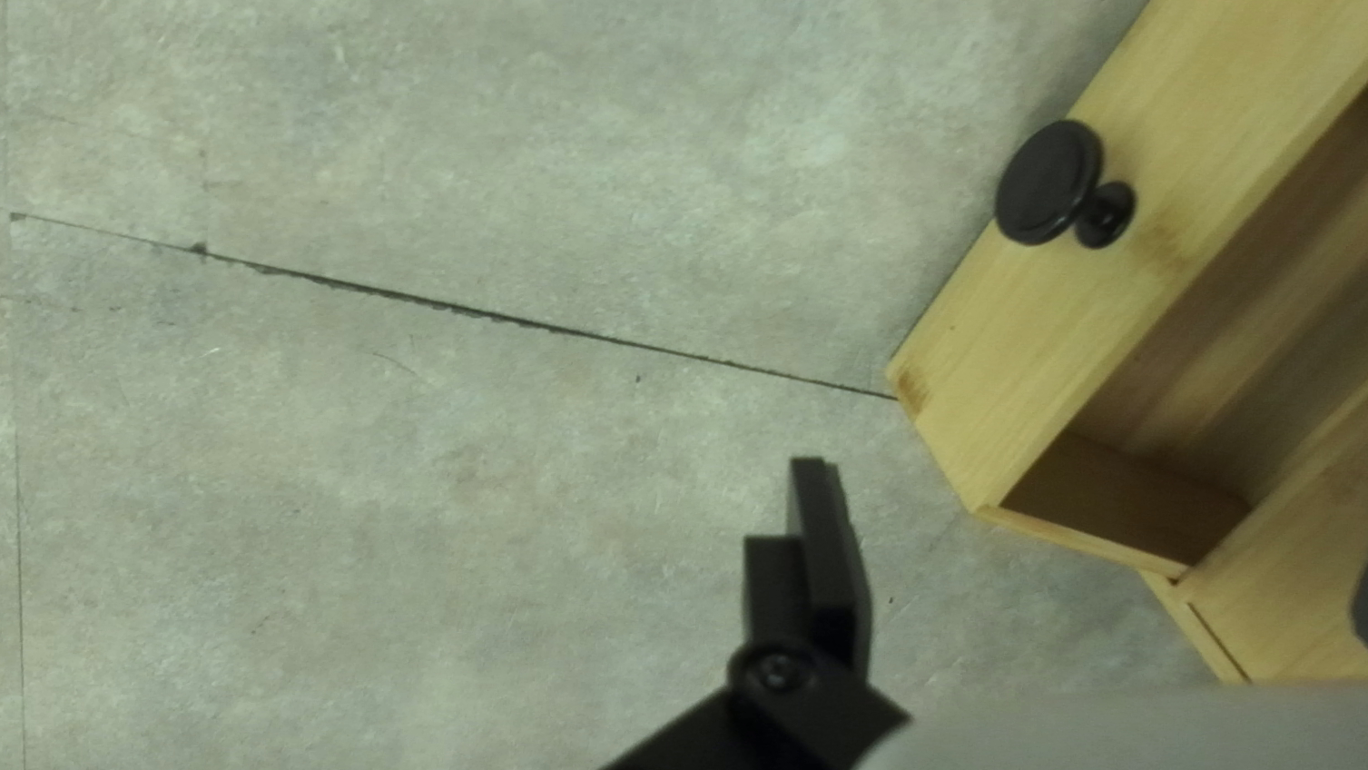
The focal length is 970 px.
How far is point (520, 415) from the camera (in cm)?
29.8
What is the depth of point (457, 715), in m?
0.386
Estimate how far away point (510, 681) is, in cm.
37.9
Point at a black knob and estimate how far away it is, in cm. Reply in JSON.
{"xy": [1052, 194], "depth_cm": 22.8}
